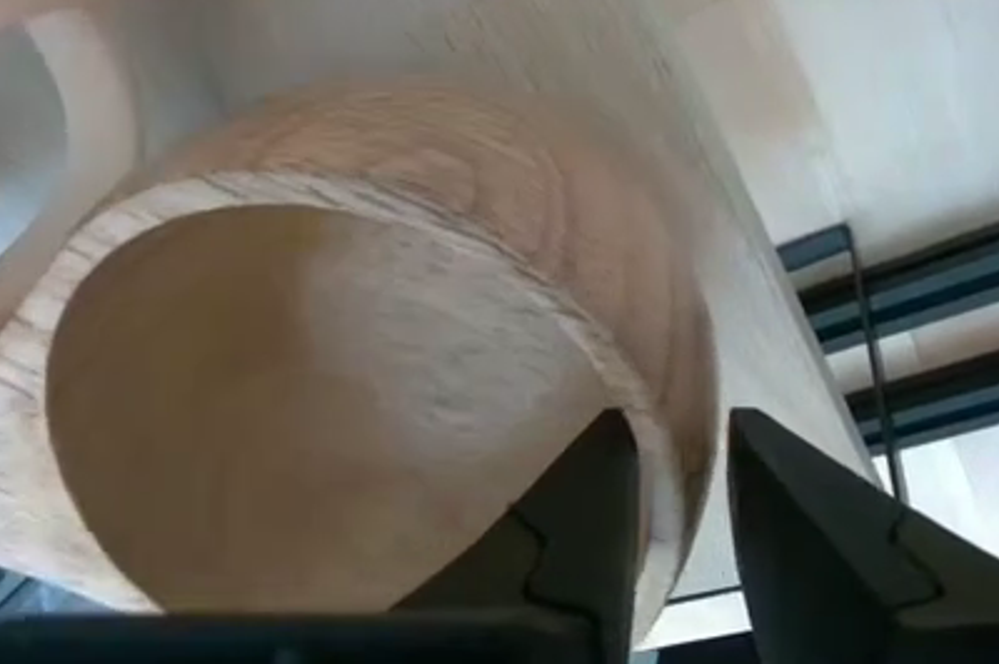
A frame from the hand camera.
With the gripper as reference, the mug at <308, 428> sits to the left.
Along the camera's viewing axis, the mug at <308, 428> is 6 in out.
